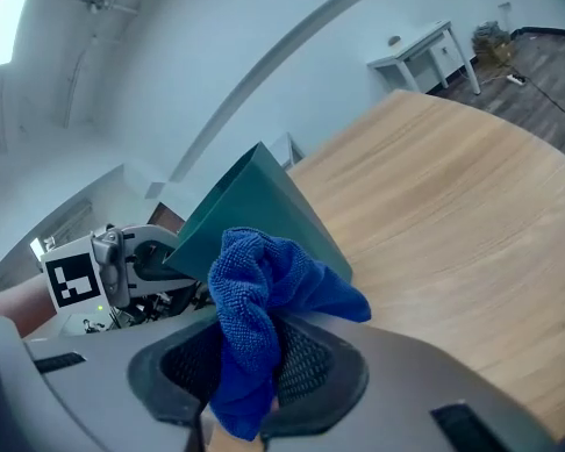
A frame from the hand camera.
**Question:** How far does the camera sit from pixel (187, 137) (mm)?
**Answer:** Approximately 1846 millimeters

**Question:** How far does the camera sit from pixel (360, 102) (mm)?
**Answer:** Approximately 1720 millimeters

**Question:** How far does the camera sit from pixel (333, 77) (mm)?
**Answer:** Approximately 1555 millimeters

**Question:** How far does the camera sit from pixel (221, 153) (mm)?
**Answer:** Approximately 2105 millimeters

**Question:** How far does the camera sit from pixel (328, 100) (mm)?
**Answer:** Approximately 1723 millimeters

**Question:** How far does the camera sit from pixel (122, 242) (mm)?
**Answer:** Approximately 169 millimeters

